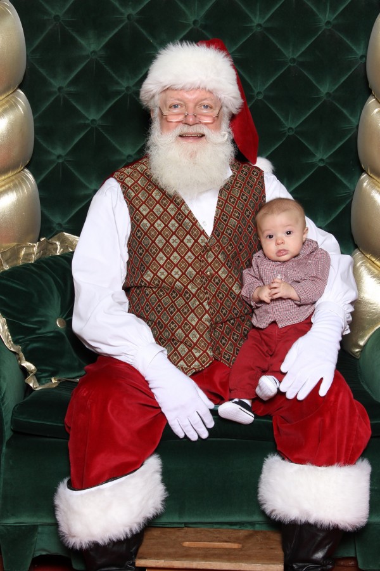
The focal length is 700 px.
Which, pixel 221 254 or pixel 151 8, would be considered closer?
pixel 221 254

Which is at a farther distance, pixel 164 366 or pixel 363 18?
pixel 363 18

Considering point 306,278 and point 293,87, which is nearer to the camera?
point 306,278

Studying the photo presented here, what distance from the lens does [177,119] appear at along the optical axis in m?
2.43

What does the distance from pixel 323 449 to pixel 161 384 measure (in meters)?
0.49

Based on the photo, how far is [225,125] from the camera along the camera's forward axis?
99.4 inches

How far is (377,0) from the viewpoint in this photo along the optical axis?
279 centimetres

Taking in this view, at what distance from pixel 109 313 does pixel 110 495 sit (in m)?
0.55

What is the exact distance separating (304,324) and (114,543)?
0.89 metres

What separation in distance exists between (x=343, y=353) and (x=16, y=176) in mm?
1460

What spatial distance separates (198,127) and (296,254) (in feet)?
1.83

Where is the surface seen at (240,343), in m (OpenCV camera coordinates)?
(0.17, 0.20, 2.39)

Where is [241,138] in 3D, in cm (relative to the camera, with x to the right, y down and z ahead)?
(19, -54, 261)

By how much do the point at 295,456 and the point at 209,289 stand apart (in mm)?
642

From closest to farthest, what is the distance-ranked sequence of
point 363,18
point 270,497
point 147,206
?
point 270,497 → point 147,206 → point 363,18

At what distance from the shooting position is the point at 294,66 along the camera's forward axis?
2867 millimetres

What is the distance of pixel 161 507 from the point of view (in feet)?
6.68

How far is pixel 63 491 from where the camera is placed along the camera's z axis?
6.45 feet

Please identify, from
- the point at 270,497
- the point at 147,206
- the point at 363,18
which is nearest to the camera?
the point at 270,497

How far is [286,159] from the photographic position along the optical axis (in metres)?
2.92

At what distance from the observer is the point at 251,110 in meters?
2.90

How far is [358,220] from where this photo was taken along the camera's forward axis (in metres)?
2.79

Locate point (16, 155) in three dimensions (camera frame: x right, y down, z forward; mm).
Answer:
(-680, -507, 2756)
